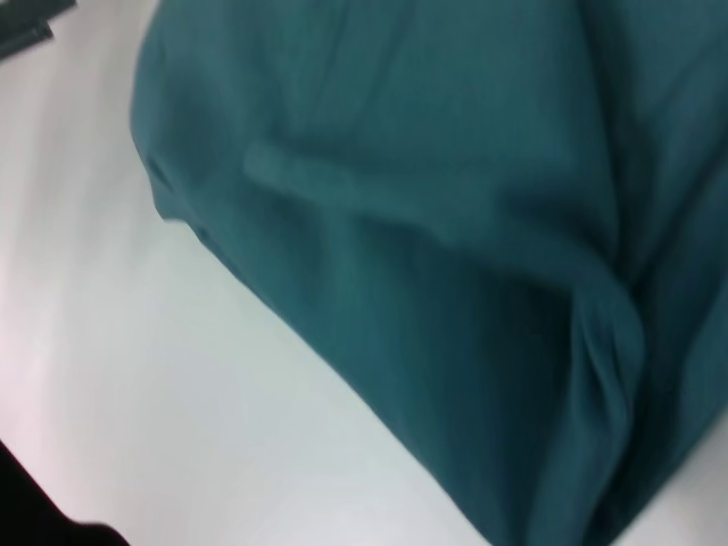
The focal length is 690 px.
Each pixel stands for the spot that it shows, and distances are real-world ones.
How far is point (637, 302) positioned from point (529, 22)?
0.325 feet

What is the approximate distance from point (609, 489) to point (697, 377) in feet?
0.15

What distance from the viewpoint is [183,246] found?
1.173ft

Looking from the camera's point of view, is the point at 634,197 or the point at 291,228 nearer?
the point at 634,197

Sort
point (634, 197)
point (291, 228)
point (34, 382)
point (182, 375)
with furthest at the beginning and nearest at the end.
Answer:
point (34, 382) → point (182, 375) → point (291, 228) → point (634, 197)

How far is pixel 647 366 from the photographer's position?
8.03 inches

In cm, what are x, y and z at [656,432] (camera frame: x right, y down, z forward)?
(8.4, 4.6, 20.4)

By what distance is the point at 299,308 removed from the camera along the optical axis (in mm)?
268

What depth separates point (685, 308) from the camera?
0.655 feet

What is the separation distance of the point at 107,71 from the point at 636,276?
0.33m

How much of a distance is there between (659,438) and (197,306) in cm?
22.8

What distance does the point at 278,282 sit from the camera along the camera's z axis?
0.27 m

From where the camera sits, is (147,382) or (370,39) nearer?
(370,39)

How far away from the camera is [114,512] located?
390 millimetres

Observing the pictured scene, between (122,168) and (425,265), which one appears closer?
(425,265)

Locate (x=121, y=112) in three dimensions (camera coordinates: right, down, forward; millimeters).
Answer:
(-141, -93, 393)

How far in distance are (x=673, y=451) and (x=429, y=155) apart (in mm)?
128

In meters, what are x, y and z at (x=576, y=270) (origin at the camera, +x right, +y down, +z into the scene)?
(0.063, -0.002, 0.211)

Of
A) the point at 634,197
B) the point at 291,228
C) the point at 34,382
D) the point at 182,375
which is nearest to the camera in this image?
the point at 634,197

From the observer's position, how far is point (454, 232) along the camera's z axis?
0.768ft

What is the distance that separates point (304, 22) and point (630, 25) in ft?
0.45

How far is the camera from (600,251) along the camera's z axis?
0.21 meters

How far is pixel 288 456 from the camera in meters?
0.30
